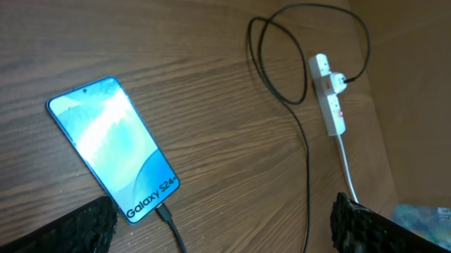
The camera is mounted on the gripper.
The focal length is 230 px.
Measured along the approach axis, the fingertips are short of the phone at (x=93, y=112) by 15.6 centimetres.
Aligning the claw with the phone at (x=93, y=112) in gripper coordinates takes 14.3 centimetres to the left and 2.1 centimetres down.
